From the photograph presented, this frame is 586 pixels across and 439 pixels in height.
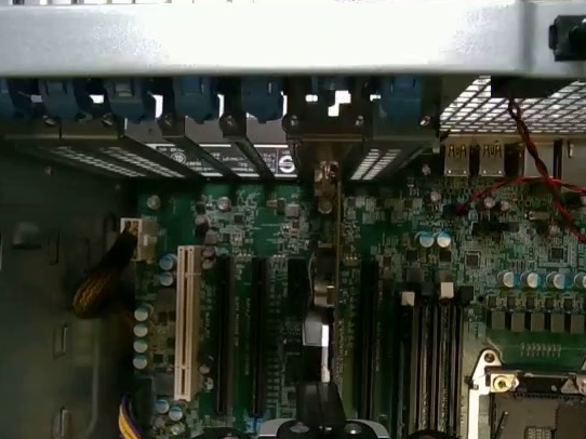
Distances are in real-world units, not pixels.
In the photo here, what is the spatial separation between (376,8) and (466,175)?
0.153 m

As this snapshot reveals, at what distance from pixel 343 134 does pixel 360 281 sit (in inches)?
4.86

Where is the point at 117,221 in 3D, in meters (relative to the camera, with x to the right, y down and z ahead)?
(-0.101, 0.001, 0.241)

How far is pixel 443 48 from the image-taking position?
0.093 m

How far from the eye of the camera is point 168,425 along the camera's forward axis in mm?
242

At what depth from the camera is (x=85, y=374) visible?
20.8cm

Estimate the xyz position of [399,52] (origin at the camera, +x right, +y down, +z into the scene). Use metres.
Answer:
(0.023, -0.036, 0.093)

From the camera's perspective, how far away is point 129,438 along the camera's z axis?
0.681 ft

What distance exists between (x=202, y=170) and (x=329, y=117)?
0.101 m

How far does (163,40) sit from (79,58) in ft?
0.066

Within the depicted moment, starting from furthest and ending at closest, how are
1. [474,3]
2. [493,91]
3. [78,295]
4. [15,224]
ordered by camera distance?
[78,295] → [15,224] → [493,91] → [474,3]

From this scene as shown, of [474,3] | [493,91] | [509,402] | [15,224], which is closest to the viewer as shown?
[474,3]

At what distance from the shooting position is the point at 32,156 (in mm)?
167

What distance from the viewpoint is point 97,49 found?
0.096 metres

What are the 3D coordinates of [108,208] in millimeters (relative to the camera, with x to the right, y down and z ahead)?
(-101, -6, 231)

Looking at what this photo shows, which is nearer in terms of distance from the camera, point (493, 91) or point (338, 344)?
point (493, 91)

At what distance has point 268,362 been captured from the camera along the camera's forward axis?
243mm

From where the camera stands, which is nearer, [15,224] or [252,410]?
[15,224]

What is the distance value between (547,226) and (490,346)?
0.074 m

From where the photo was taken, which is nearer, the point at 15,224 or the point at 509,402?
the point at 15,224

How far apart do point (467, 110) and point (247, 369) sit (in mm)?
177

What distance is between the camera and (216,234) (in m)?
0.247

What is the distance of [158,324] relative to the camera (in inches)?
9.67
